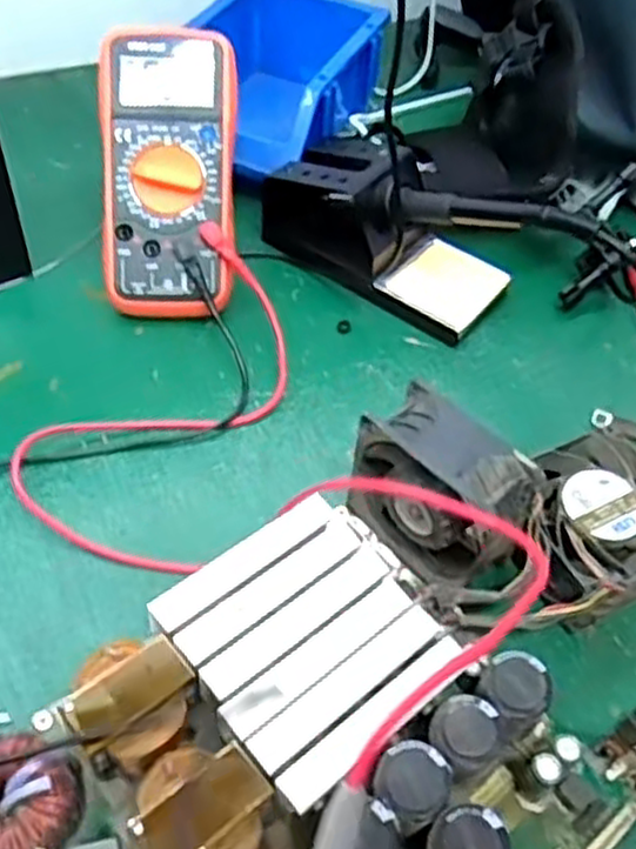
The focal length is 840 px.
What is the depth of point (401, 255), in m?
0.517
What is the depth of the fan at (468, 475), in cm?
41.0
